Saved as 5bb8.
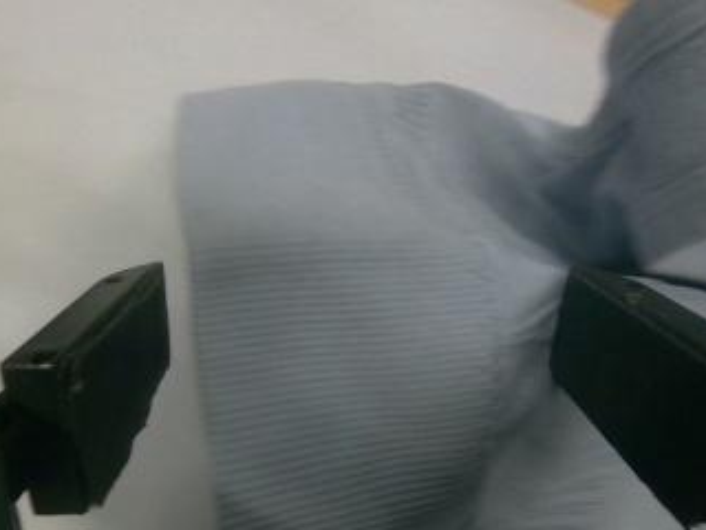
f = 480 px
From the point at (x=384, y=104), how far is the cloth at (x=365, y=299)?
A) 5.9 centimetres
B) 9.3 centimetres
B
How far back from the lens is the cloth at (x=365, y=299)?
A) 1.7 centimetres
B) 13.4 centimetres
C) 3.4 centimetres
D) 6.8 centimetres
B
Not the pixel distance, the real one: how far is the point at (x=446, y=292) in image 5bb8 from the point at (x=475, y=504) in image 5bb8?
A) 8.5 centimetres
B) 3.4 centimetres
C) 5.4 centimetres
C
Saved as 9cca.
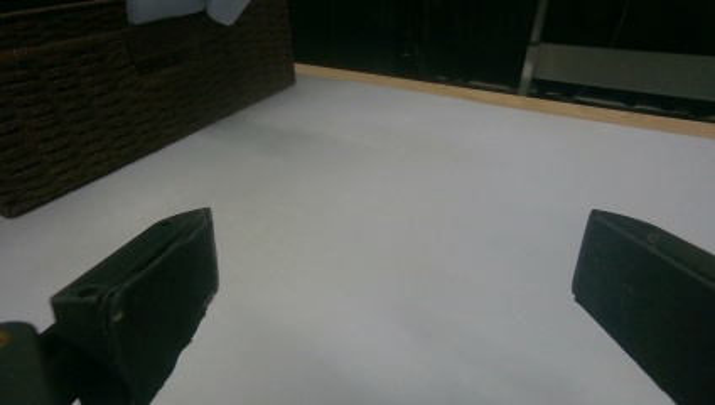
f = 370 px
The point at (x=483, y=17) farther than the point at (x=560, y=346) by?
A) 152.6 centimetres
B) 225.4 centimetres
A
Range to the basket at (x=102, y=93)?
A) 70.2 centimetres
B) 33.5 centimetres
B
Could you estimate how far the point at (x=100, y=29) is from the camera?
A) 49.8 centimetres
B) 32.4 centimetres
B
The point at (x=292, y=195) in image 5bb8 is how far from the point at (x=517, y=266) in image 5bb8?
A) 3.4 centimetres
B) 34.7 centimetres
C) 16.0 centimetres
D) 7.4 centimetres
D
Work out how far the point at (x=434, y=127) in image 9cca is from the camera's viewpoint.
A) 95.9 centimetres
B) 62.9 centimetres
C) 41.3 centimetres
C
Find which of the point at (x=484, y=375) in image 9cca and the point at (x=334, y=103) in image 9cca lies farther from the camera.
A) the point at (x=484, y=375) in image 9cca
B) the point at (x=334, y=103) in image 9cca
B
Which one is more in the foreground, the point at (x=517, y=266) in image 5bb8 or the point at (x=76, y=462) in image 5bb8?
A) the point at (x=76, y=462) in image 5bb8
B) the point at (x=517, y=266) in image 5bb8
A
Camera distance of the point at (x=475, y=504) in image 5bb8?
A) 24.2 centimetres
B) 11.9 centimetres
B
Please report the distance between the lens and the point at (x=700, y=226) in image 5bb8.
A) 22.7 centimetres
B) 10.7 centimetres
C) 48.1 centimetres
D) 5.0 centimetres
B
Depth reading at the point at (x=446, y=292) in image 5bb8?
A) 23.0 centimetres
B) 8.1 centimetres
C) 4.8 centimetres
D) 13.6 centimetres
D
